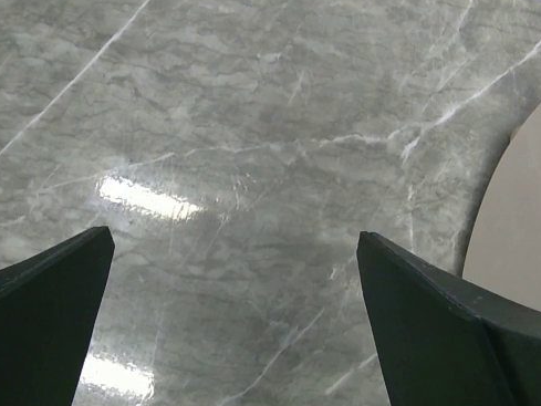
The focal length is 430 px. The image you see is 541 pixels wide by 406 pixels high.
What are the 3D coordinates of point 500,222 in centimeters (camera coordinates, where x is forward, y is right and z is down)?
(33.2, 17.3, 1.5)

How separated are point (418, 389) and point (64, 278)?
0.091 meters

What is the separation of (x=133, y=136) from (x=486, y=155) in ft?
0.864

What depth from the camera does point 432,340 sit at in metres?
0.092

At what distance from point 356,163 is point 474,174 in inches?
3.67

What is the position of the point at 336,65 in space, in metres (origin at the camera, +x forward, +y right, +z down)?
(0.320, 0.049, -0.102)

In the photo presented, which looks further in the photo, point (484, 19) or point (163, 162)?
point (484, 19)

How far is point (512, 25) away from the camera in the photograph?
34.7cm

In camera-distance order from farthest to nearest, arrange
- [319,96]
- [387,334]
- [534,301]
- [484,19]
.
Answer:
[484,19]
[319,96]
[534,301]
[387,334]

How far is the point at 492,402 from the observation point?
0.070 m

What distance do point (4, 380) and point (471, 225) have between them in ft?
1.050

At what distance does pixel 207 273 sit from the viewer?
29.6cm

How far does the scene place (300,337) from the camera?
305mm

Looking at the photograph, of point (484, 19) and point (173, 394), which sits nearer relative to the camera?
point (173, 394)

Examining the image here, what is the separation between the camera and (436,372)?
91mm

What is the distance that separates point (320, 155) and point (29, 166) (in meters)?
0.200

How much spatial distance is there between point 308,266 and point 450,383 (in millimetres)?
224

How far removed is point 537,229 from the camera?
0.292 m

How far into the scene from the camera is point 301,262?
12.11 inches

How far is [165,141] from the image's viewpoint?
0.296 meters

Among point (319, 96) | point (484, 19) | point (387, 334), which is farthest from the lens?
point (484, 19)

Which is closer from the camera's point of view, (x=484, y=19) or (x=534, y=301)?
(x=534, y=301)

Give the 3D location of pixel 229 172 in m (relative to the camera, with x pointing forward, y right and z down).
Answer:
(0.302, -0.029, -0.022)
